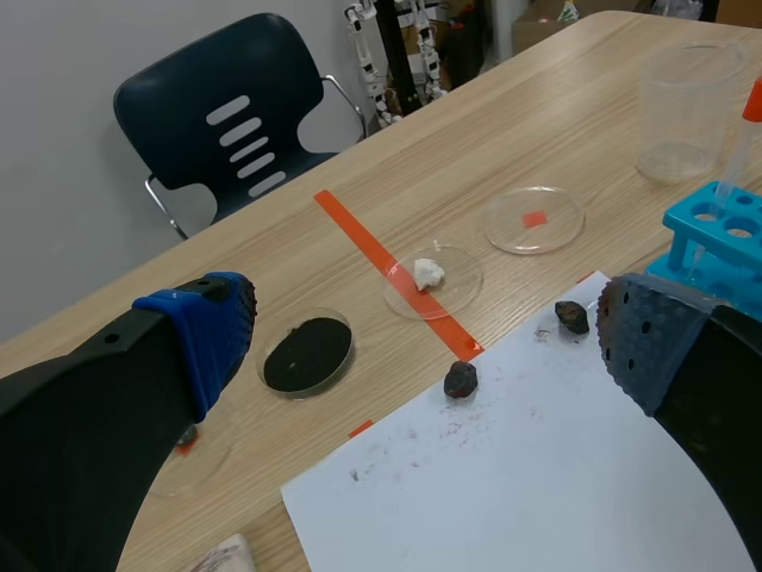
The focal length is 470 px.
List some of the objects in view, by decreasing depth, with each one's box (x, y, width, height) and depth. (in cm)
cardboard box: [512, 0, 140, 55]; 200.2 cm
dark blue chair: [114, 14, 253, 226]; 107.8 cm
clear petri dish: [483, 186, 102, 69]; 44.4 cm
clear petri dish: [383, 244, 100, 77]; 41.9 cm
white chunk: [413, 259, 32, 32]; 41.8 cm
black powder: [263, 317, 88, 75]; 40.9 cm
clear petri dish: [254, 307, 101, 92]; 40.9 cm
orange tape strip: [314, 191, 169, 170]; 37.2 cm
clear petri dish: [150, 398, 87, 99]; 36.9 cm
clear plastic cup: [637, 42, 111, 139]; 36.5 cm
dark rock: [555, 301, 34, 34]; 34.0 cm
dark rock: [444, 361, 33, 37]; 33.1 cm
blue test tube rack: [647, 182, 115, 139]; 32.3 cm
white paper sheet: [282, 305, 472, 267]; 29.3 cm

